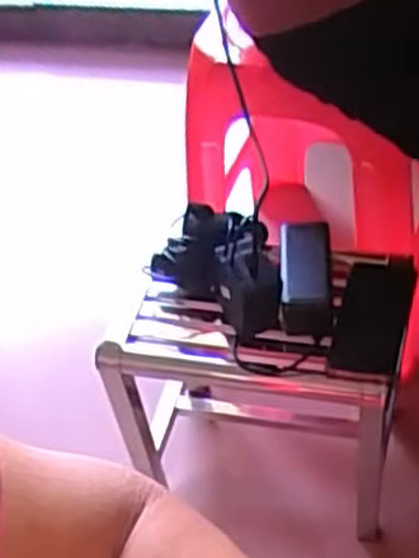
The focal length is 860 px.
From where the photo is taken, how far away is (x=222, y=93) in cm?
106.8

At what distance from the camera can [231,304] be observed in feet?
3.018

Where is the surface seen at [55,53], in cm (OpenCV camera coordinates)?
(-34.4, -50.2, 205.9)

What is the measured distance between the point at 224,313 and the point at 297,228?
0.417 feet

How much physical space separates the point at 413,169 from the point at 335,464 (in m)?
0.387

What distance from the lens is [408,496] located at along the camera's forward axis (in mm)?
1046

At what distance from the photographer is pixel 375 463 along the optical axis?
1.078 metres

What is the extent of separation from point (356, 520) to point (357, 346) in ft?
0.758

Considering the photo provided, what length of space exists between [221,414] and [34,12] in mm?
1163

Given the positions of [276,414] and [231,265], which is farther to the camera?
[276,414]

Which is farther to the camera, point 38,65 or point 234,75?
point 38,65

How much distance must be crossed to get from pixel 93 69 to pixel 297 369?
127.8 centimetres

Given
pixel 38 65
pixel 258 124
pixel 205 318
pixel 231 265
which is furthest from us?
pixel 38 65

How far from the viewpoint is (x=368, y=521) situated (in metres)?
1.069

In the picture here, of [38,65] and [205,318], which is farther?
[38,65]

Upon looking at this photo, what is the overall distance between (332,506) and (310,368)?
0.983ft

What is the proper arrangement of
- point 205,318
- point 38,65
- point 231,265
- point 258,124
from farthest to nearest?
point 38,65 → point 258,124 → point 205,318 → point 231,265

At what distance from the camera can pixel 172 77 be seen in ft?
6.258

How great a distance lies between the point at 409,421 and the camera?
4.285 feet

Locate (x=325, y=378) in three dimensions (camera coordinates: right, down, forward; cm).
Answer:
(12.0, 10.3, 87.9)

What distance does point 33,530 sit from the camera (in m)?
0.255

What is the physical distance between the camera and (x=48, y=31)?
2028 mm

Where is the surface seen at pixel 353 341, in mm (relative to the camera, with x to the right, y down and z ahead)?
(177, 77, 1048)
